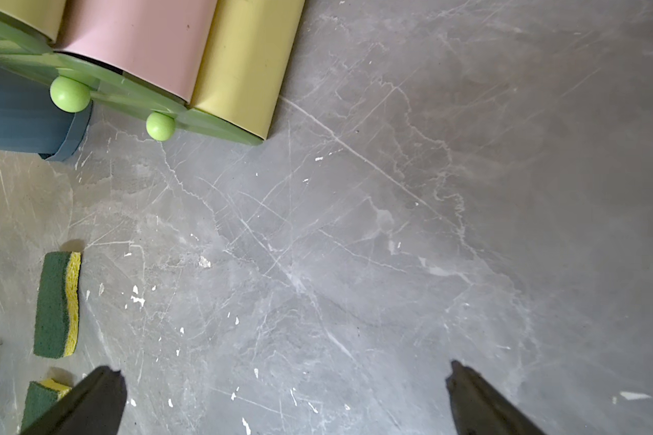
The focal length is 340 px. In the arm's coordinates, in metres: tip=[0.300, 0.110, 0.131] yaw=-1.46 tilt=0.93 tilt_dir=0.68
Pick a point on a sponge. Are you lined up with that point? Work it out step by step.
Sponge: at (55, 334)
Spot straight below the gripper: (409, 339)
Offset right in the image ≈ -0.392 m
Offset up in the image ≈ -0.022 m
Image right, in the arm's axes = (cos(yaw), sin(yaw)) = (cos(-1.46), sin(-1.46)) = (0.111, -0.994)
Image up, in the arm's axes = (-sin(yaw), cos(yaw)) = (0.994, 0.111)
Move = offset right * image right + offset up * image up = -0.392 * (0.111, -0.994) + (-0.022) * (0.994, 0.111) = (-0.065, 0.387) m
New position = tip + move = (0.300, 0.110) + (-0.065, 0.387) = (0.235, 0.497) m
Length of the move = sqrt((-0.065)^2 + 0.387^2) = 0.392 m
Lined up (within 0.02 m)? 0.392 >= 0.02, so no
